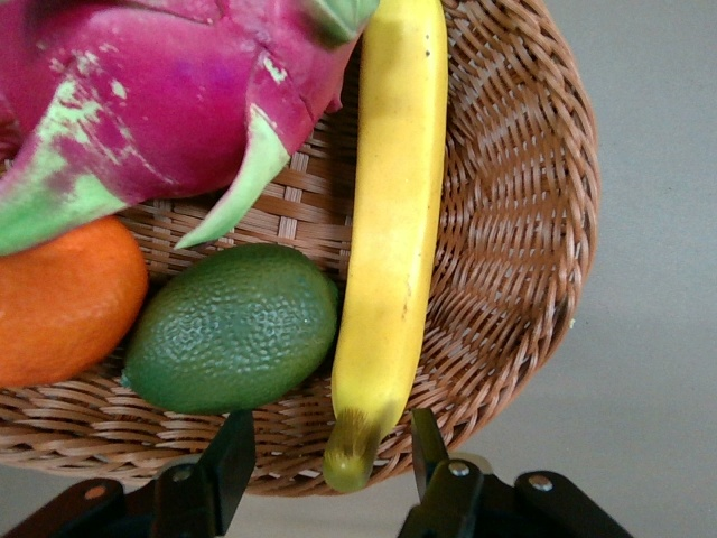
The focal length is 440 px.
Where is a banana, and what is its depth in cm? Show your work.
Position in the image: (387, 242)
Edge pixels: (351, 242), (435, 250)
Size in the image = √((435 − 351)² + (250 − 242)²) = 84 px
True size ≈ 3.6 cm
Depth = focal length × true size / size in the image = 440 × 3.6 / 84 = 18.9 cm
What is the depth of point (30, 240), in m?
0.130
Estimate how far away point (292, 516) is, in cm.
24.2
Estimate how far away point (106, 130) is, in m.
0.122
